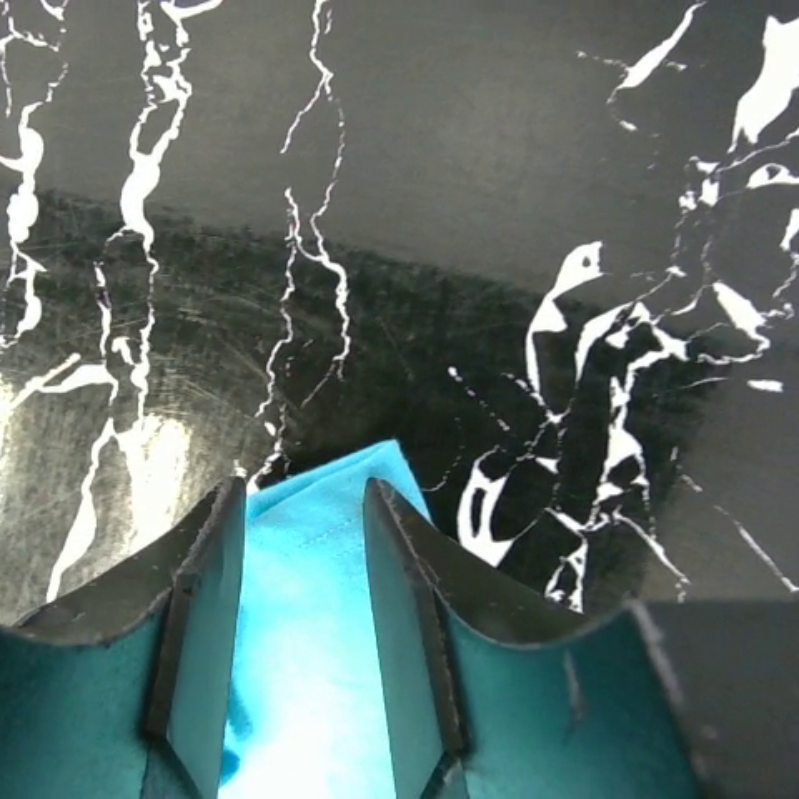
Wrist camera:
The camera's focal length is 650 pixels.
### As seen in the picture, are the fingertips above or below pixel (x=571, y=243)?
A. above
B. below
B

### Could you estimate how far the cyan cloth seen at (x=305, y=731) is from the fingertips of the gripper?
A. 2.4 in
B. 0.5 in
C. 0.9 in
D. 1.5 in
A

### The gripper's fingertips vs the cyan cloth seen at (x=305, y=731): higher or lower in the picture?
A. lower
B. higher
B

